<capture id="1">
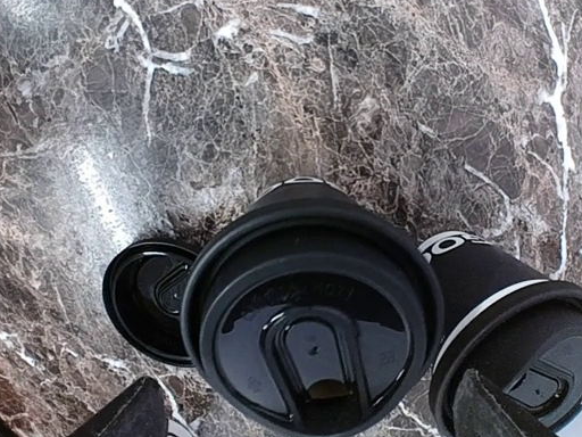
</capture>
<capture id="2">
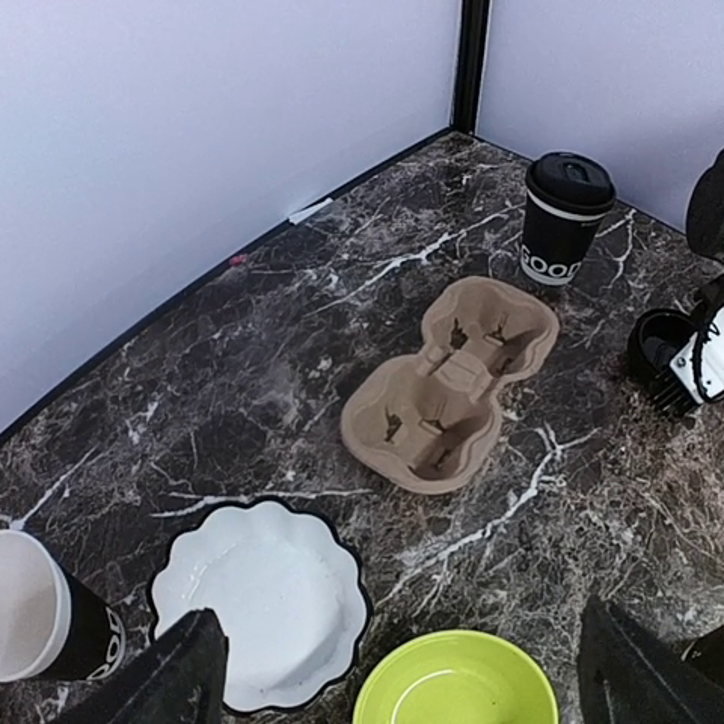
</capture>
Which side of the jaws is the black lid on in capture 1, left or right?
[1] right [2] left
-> [2] left
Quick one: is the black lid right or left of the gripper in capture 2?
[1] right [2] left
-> [1] right
